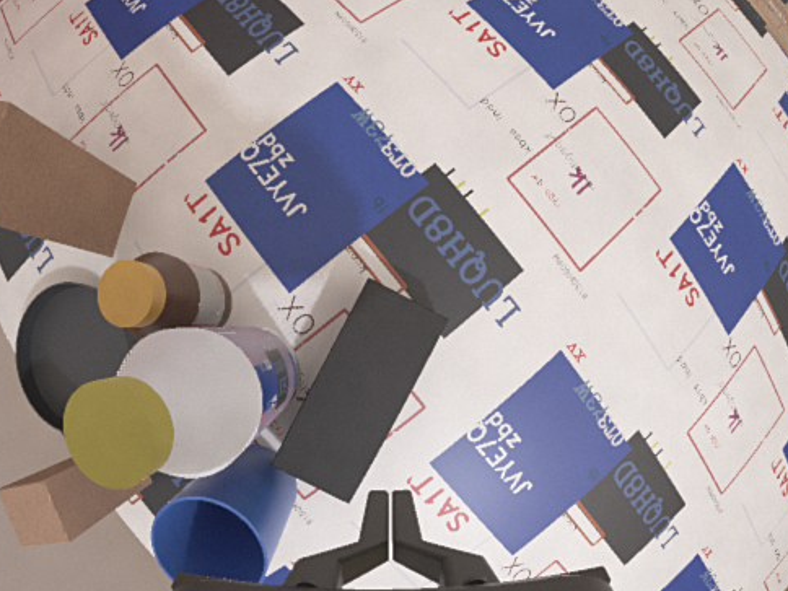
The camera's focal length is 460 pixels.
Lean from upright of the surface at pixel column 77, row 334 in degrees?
90
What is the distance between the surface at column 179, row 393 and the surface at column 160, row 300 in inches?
3.0
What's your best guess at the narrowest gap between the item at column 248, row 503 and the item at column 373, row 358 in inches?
0.2
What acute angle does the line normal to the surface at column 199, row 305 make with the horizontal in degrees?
1
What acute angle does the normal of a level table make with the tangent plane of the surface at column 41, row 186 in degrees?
0
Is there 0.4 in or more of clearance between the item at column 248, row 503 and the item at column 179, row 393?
Yes
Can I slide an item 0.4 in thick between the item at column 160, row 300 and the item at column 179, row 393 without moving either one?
No
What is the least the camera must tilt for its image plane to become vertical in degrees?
85
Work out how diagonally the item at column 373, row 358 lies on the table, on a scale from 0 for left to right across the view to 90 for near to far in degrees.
63
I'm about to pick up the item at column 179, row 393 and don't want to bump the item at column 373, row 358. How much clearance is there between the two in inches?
0.3
